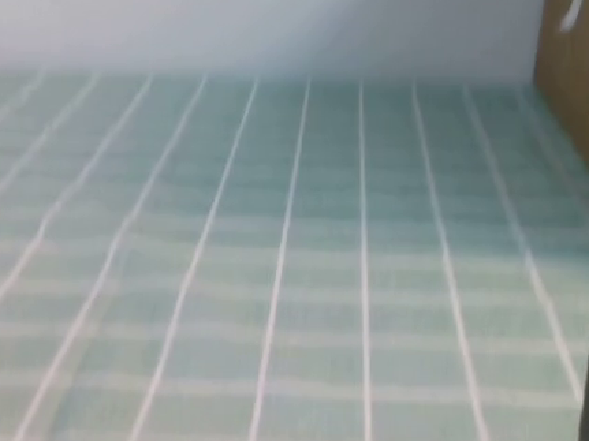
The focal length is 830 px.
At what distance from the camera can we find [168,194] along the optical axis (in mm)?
525

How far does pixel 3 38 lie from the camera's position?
0.735 m

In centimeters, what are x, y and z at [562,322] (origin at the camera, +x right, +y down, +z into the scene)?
(13.2, 5.1, 40.4)

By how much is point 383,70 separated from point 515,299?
369mm

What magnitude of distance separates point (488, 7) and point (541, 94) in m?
0.093

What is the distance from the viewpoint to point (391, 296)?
1.392 feet

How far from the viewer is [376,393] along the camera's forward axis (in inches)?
14.06

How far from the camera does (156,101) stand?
67.2 centimetres

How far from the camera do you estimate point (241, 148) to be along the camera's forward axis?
593mm

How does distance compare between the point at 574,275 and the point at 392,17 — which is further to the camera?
the point at 392,17

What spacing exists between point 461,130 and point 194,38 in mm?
256

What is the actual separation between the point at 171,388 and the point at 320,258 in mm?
128

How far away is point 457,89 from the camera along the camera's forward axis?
71.1cm

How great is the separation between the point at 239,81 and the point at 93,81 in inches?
4.82

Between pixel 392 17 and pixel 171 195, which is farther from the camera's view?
pixel 392 17

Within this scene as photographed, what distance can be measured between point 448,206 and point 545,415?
19.2 centimetres

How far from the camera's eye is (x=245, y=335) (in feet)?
1.292

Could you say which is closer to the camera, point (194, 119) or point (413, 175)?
point (413, 175)

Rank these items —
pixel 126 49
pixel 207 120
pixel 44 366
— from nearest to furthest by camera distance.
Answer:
1. pixel 44 366
2. pixel 207 120
3. pixel 126 49

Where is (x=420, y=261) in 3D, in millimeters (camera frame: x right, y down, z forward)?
(70, 23, 455)

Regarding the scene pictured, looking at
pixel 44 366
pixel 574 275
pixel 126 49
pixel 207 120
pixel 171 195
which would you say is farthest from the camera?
pixel 126 49

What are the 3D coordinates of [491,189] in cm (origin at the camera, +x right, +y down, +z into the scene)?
(12.9, -2.1, 53.6)

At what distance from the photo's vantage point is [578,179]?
1.806 ft
